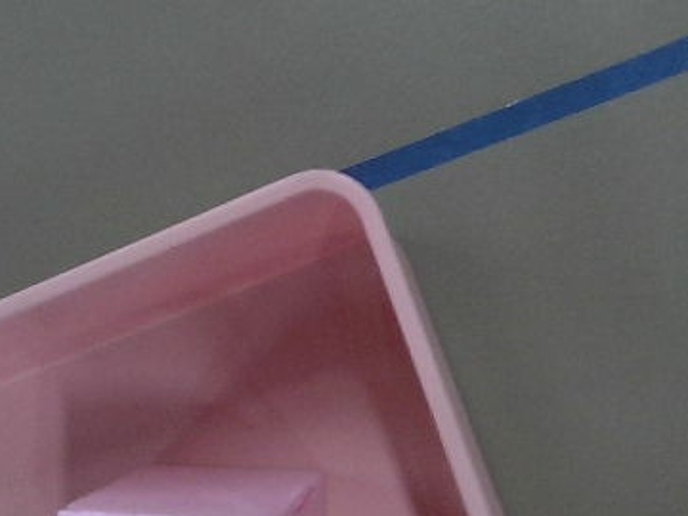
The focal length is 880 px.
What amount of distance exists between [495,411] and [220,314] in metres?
0.09

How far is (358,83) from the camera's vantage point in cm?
29.1

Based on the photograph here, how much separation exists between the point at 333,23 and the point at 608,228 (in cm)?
11.1

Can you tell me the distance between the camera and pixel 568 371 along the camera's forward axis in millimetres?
280

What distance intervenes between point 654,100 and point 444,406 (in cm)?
13.9

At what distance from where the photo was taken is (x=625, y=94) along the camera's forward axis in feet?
0.91

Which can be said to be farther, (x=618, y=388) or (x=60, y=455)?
(x=60, y=455)

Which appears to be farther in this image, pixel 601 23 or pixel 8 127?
pixel 8 127

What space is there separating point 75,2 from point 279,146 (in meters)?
0.09

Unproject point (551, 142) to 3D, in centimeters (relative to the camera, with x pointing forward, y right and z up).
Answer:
(28.0, 6.6, 3.7)

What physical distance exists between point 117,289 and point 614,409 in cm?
15.8

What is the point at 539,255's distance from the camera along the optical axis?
28.1 centimetres

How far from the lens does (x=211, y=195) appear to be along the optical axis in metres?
0.30

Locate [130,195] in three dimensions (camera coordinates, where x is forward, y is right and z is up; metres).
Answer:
(0.306, -0.074, 0.022)

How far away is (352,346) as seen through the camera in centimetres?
28.4

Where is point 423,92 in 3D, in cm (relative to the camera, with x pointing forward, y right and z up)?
(28.7, 2.6, 5.4)

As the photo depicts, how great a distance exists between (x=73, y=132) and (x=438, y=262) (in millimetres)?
137

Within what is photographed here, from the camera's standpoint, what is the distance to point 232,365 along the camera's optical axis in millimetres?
291

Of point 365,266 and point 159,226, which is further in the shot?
point 159,226

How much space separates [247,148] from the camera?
0.30 m

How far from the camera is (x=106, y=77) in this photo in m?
0.31
